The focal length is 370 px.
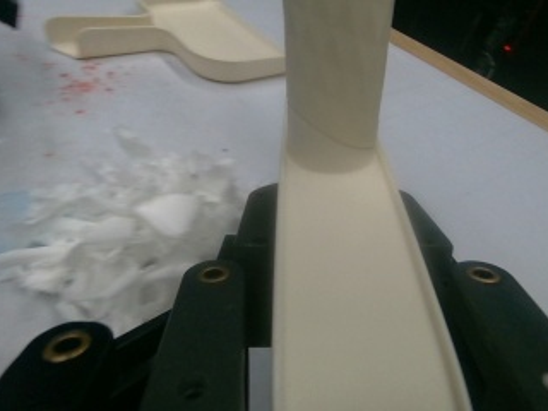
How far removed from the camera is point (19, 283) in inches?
6.15

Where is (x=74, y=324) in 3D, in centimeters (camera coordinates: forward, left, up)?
(6.6, 3.5, -2.1)

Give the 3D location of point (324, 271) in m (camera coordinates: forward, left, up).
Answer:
(0.076, -0.011, -0.014)

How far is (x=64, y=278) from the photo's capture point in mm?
160

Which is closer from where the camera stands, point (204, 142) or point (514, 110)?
point (204, 142)

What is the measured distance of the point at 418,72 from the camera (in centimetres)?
36.8

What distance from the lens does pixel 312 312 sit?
69mm

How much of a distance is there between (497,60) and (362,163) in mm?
1934

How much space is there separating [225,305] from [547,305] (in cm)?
19.1

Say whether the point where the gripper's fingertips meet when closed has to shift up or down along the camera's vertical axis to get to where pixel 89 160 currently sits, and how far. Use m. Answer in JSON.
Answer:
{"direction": "up", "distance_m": 0.034}

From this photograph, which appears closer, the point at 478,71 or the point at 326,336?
the point at 326,336

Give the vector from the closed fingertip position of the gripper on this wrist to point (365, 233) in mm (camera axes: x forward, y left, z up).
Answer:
(-28, -5, 2)

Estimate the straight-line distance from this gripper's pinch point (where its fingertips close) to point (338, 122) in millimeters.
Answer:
34

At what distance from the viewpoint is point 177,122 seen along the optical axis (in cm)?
25.0

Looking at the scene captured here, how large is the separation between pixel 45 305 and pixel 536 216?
10.83 inches

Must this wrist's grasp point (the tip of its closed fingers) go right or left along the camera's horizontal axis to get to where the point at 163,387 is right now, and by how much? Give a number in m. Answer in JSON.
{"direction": "left", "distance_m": 0.031}

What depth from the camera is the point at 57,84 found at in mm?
262

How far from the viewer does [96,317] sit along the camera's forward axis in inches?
5.87

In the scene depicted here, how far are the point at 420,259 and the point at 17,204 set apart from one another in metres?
0.189

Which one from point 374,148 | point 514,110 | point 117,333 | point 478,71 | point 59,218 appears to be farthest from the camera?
point 478,71

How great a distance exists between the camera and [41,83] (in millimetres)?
262

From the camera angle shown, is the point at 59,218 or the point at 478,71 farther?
the point at 478,71

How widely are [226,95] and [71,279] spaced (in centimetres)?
17.6

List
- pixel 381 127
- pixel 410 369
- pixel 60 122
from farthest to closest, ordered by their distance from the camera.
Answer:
pixel 381 127
pixel 60 122
pixel 410 369

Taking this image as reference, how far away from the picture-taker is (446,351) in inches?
2.40

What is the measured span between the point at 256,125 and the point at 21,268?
0.158m

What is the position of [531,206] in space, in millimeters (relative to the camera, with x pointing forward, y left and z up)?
(238, -173, -1)
